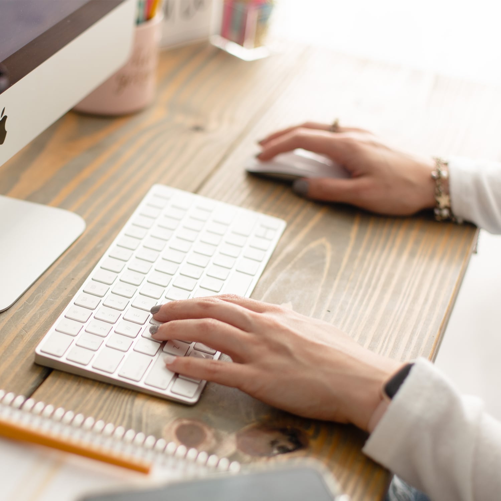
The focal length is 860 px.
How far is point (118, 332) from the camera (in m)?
0.62
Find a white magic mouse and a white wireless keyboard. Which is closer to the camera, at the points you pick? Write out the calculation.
White magic mouse: at (296, 167), depth: about 79.7 cm
White wireless keyboard: at (151, 278), depth: about 66.1 cm
Depths: 66.1 < 79.7
Closer to the camera: white wireless keyboard
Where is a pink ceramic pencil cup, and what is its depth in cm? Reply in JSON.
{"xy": [130, 77], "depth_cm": 84.5}
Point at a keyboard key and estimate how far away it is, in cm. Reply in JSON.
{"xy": [135, 366], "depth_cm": 59.7}
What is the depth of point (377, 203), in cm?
77.2
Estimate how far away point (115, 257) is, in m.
0.68
